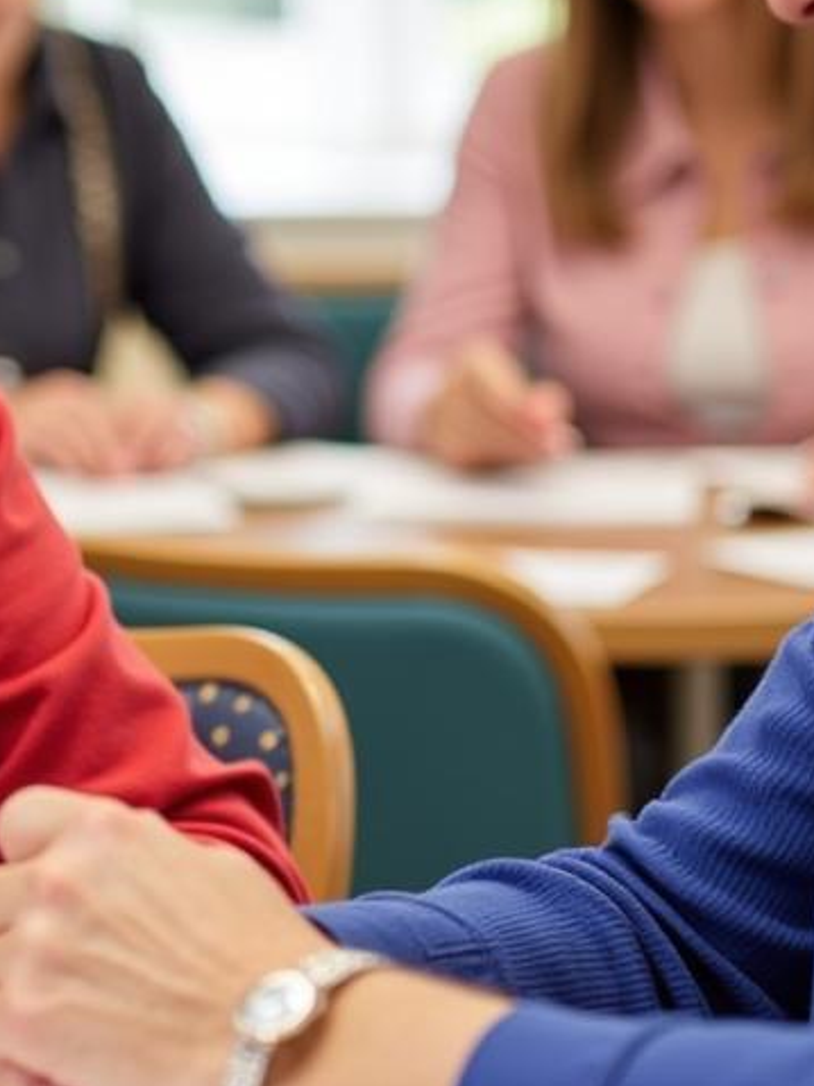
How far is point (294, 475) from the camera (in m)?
3.562
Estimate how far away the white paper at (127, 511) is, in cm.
322.3
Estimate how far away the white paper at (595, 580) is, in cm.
292.6
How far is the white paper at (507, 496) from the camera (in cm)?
340.4
